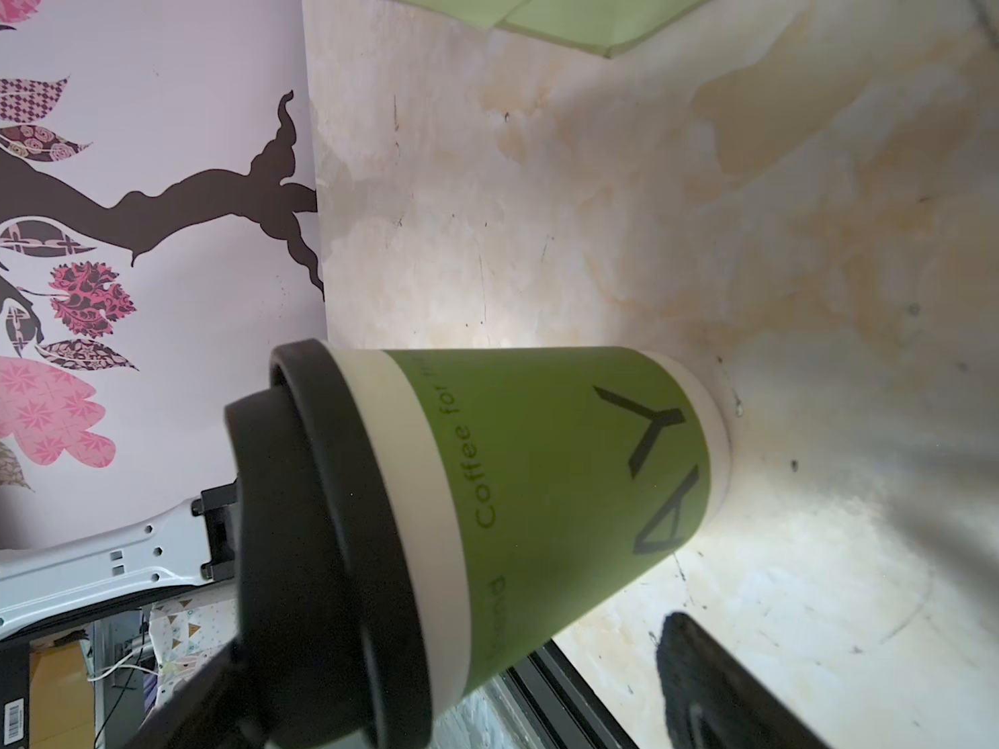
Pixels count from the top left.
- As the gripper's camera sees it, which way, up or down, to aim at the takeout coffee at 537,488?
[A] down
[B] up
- B
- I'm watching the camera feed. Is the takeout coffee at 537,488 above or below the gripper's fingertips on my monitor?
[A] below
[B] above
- B
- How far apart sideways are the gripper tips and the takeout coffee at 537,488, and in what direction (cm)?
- right by 1.5 cm
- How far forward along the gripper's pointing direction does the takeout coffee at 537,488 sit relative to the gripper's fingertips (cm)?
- 1.0 cm
